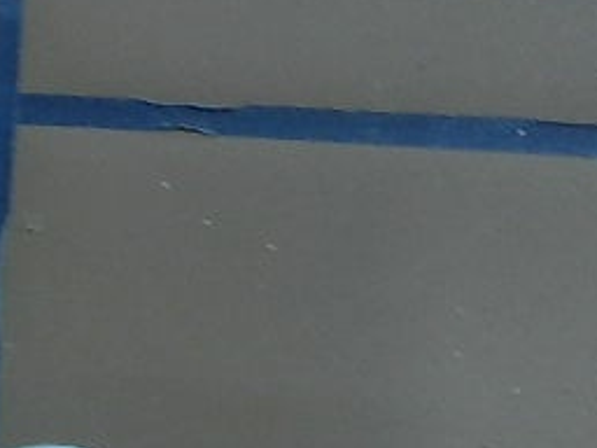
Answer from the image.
How far is pixel (71, 94) from me, looking through this camera?
A: 163 millimetres
B: 325 millimetres
C: 646 millimetres
B
How far does the camera sit from pixel (444, 12)?
A: 222 millimetres
B: 322 millimetres
B
How far is pixel (322, 241) located from pixel (525, 68)?
A: 76 millimetres
B: 217 millimetres
C: 108 millimetres
D: 153 millimetres
A
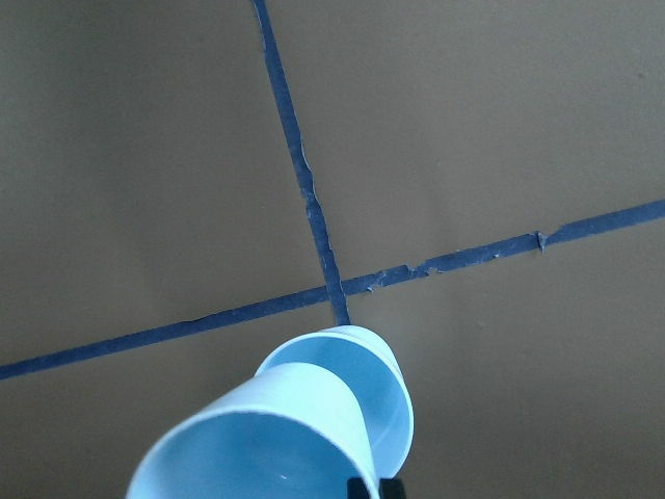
How far is pixel (92, 173) from me, looking through this camera?
A: 328 millimetres
B: 179 millimetres
C: 97 millimetres
A
How far does the camera sit from pixel (235, 117)?
A: 639 millimetres
B: 310 millimetres
B
How far is pixel (529, 359) located from pixel (74, 432)?
A: 305 millimetres
B: 1224 millimetres
C: 611 millimetres
D: 2452 millimetres
A
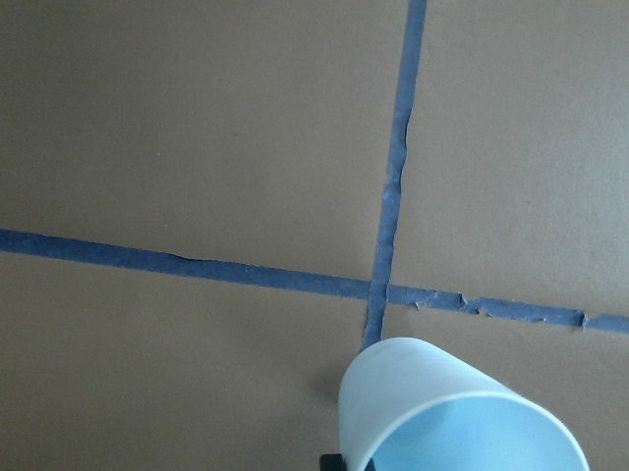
How far is pixel (85, 242) from me, looking through this camera?
A: 936 millimetres
B: 439 millimetres
C: 206 millimetres
D: 1994 millimetres
C
How far does the camera sit from pixel (7, 290)?
A: 199 millimetres
B: 408 millimetres
C: 835 millimetres
A
How far is pixel (62, 130) located from pixel (194, 26)?
A: 113 millimetres
B: 77 millimetres
B
